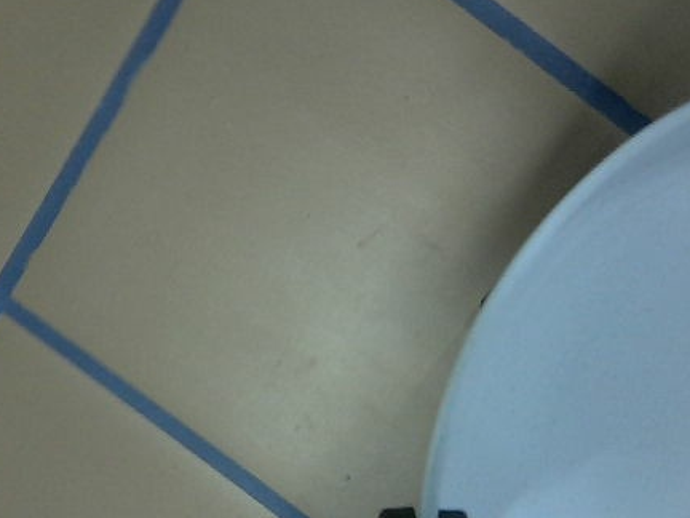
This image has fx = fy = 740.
- Next: the spot at (53, 215) or the spot at (440, 467), which is closer to the camera?
= spot at (440, 467)
- Give me the depth of the spot at (467, 442). I need it in mm. No need to be exact. Leave out the unit.
= 192
- How far does the spot at (82, 301) lie from the point of view of this shot in mm? No need to be exact. Leave out the unit.
= 350
- what depth is the spot at (574, 461) at
I need it in mm. No need to be exact. Leave out the unit.
= 205
- How far away does the spot at (21, 378) sit from the point where this was shot in mm? No need to be exact. Leave out the unit.
= 362
